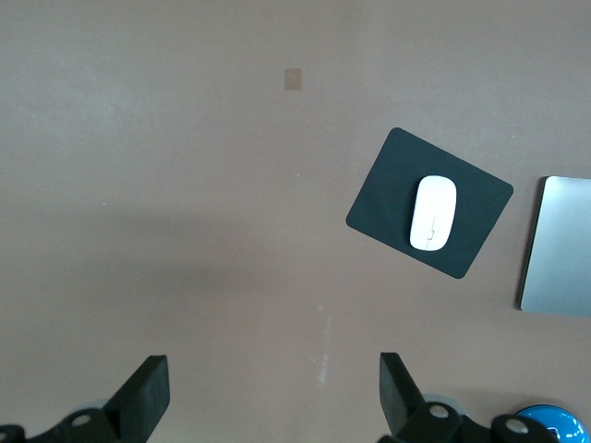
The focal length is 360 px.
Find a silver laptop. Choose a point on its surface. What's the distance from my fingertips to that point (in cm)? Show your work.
Where the fingertips would meet: at (275, 360), depth ≈ 16.4 cm
Silver laptop: at (557, 286), depth ≈ 54.4 cm
Forward = object depth - fingertip depth = 54.4 - 16.4 = 38.0 cm
Right of the fingertips ≈ 40.7 cm
Down from the fingertips ≈ 3.2 cm
Straight-line distance = √(forward² + right² + down²) = √(38.0² + 40.7² + 3.2²) = 55.8 cm
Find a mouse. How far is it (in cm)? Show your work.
Pixel: (434, 214)
Edges: (427, 250), (440, 176)
Span in the image = √((440 - 427)² + (250 - 176)²) = 75 px
Physical span ≈ 11.1 cm
Depth = focal length × physical span / span in the image = 360 × 11.1 / 75 = 53.3 cm
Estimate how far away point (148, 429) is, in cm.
13.0
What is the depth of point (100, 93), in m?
0.53
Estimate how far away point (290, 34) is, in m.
0.51
